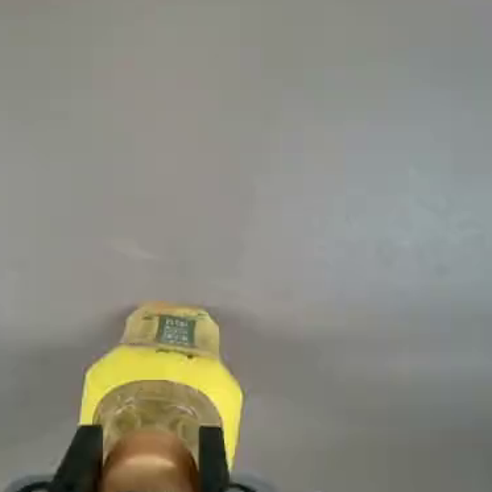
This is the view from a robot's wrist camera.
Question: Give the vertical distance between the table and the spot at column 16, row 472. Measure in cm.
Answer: It's 0.0 centimeters up.

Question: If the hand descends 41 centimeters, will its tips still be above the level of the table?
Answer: no

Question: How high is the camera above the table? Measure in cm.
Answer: It's 37.4 centimeters up.

